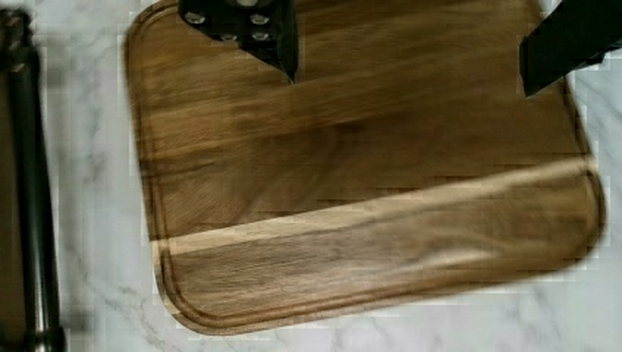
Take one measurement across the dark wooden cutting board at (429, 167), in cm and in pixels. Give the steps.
Actual size ≈ 39.7 cm
Endpoints: (140, 167), (596, 167)
Apparent size = 596 − 140 = 456 px
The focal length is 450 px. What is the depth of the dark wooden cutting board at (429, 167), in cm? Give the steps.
Depth = focal length × actual size ÷ apparent size = 450 × 39.7 ÷ 456 = 39.2 cm
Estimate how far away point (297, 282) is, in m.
0.380
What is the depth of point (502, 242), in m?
0.383
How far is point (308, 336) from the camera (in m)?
0.386
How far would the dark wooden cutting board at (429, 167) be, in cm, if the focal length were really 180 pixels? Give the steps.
Depth = focal length × actual size ÷ apparent size = 180 × 39.7 ÷ 456 = 15.7 cm
